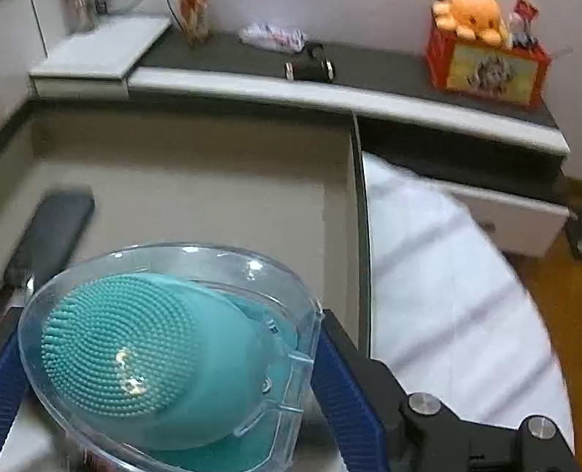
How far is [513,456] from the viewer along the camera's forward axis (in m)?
0.072

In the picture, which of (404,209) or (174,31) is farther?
(174,31)

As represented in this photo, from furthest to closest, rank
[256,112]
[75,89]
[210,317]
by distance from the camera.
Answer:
[75,89] > [256,112] > [210,317]

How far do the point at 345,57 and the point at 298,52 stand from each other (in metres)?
0.136

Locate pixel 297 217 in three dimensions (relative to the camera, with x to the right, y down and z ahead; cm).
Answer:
(0.5, -1.3, 32.9)

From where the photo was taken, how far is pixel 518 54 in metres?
0.998

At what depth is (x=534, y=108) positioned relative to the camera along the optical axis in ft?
3.644

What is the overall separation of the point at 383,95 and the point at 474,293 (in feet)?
2.857

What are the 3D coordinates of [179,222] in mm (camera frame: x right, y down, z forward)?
(-80, -10, 316)

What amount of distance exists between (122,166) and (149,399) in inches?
11.87

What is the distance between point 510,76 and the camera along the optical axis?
3.437 ft

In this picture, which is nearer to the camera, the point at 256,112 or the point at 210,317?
the point at 210,317

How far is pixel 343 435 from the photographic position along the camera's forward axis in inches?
3.46

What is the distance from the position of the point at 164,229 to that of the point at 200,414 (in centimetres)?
23.5

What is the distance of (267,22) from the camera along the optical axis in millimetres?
1258

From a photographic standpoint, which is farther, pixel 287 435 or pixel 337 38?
pixel 337 38

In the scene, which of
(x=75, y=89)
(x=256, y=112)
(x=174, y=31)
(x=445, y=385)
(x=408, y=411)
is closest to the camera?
(x=408, y=411)

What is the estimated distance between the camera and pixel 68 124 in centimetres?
34.7

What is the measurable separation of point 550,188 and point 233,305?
1.215m

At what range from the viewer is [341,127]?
341mm

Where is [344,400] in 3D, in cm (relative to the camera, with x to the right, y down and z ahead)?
(1.2, 3.4, 8.9)

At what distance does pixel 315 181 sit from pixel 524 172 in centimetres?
96.0

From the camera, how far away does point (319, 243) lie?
314 millimetres
